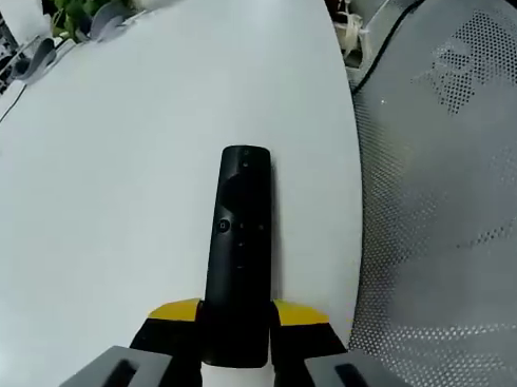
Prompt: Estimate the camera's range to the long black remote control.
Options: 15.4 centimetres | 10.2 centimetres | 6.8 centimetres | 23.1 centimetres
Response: 10.2 centimetres

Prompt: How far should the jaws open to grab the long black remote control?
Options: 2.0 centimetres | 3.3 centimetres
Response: 3.3 centimetres

